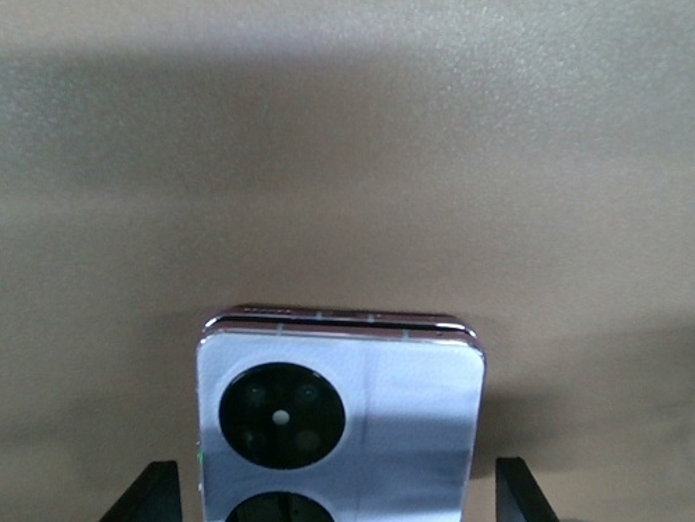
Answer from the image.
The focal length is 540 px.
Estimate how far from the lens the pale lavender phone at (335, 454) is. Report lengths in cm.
14.1
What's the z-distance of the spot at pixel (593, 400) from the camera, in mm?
152
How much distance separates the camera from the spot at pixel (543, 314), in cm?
14.3
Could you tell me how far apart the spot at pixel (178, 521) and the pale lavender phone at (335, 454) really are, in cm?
4.9
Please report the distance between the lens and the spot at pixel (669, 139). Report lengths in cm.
12.8
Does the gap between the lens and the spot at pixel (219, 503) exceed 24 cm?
no
